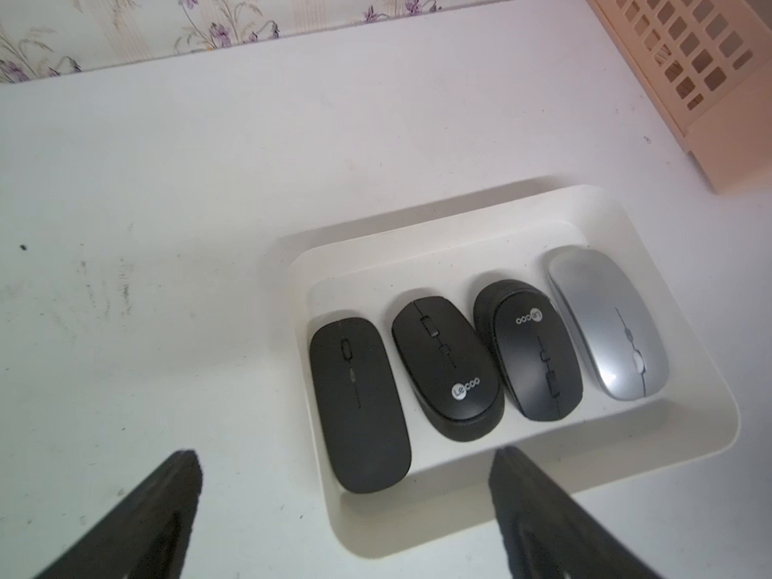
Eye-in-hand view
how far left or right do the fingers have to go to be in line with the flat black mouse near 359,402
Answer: Something like 0.3 inches right.
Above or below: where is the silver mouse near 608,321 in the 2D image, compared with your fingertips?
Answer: In the 2D image, the silver mouse near 608,321 is above the fingertips.
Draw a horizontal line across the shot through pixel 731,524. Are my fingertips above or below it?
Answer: The fingertips appear above pixel 731,524 in the shot.
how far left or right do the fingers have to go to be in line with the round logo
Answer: Something like 3.1 inches right.
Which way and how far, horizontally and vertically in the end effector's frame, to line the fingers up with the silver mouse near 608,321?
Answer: Move the gripper 7.8 inches right and 2.4 inches down.
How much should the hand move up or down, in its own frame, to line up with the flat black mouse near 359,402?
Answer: The gripper should go 3.9 inches down.
